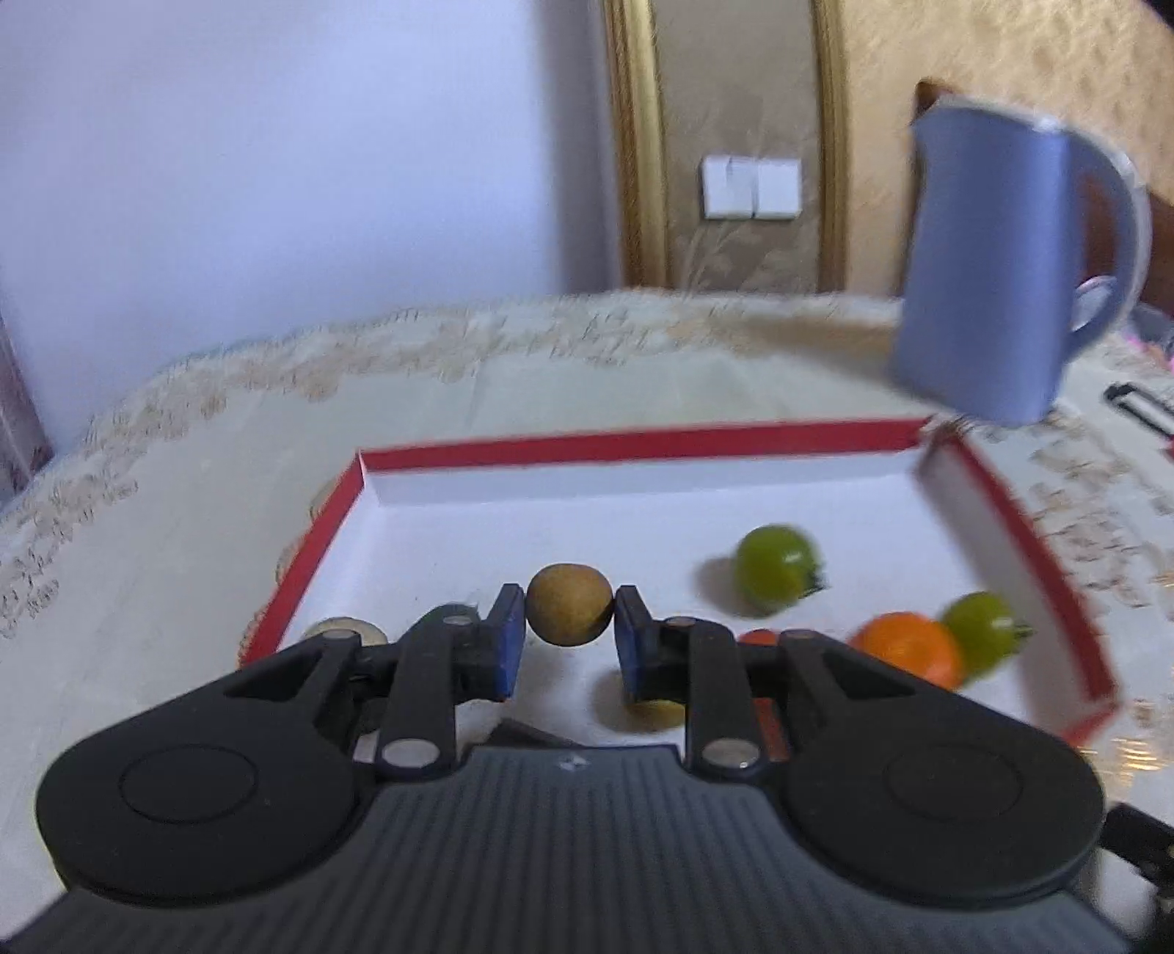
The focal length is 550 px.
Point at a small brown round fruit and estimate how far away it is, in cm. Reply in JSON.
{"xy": [569, 597], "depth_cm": 14.4}
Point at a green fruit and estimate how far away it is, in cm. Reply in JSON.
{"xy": [776, 561], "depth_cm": 19.4}
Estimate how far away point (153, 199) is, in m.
0.629
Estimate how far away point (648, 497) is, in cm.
27.0
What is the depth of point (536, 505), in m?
0.273
